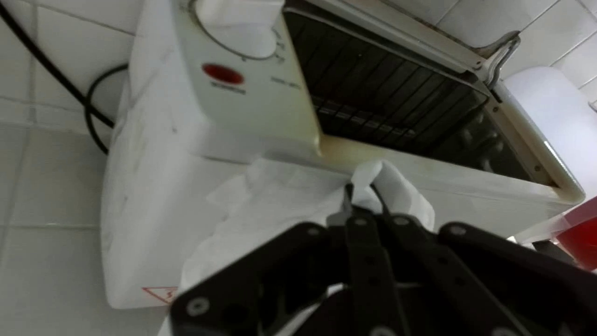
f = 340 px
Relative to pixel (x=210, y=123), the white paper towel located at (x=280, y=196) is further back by 0.04m.
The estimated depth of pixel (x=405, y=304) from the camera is 0.09m.
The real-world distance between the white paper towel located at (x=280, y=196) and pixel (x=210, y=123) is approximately 0.05m.
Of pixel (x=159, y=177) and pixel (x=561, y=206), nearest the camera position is pixel (x=159, y=177).
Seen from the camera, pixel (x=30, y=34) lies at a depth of 0.28m.
